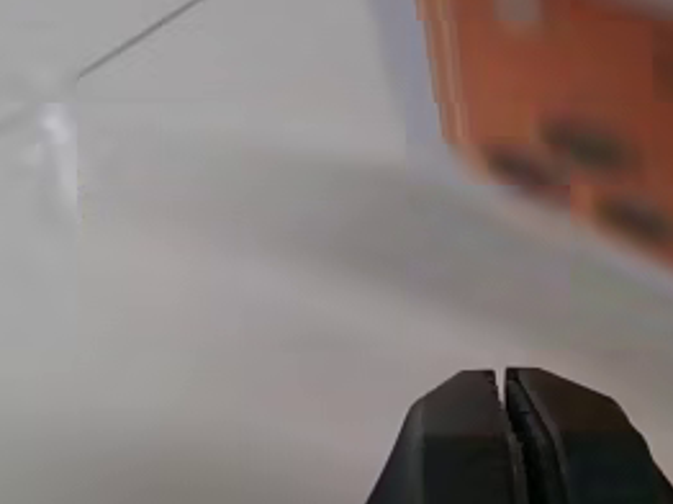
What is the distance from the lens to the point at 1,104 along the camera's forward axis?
0.275 meters

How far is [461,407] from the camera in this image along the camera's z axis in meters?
0.084

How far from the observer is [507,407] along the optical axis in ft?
0.285

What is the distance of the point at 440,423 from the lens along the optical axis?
0.264ft
